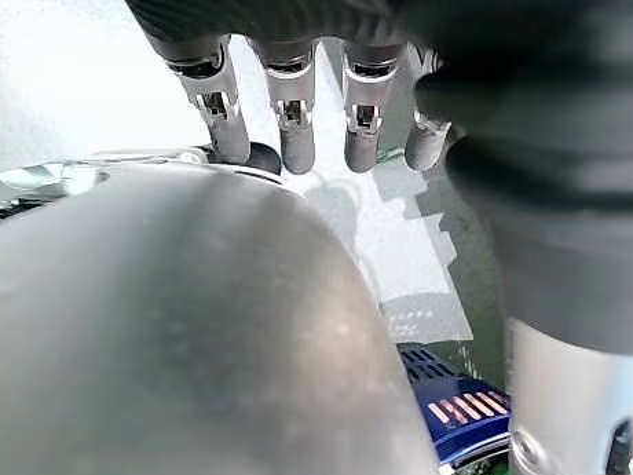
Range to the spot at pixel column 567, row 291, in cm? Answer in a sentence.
The spot at pixel column 567, row 291 is at a depth of 6.0 cm.
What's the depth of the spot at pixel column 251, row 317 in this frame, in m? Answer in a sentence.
The distance from the camera to the spot at pixel column 251, row 317 is 0.116 m.
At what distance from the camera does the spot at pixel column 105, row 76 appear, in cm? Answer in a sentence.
The spot at pixel column 105, row 76 is at a depth of 66.4 cm.
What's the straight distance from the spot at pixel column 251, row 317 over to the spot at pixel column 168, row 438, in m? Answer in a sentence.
The spot at pixel column 251, row 317 and the spot at pixel column 168, row 438 are 0.039 m apart.
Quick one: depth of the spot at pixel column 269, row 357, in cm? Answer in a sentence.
The camera is separated from the spot at pixel column 269, row 357 by 10.8 cm.
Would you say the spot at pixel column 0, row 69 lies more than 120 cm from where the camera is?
No
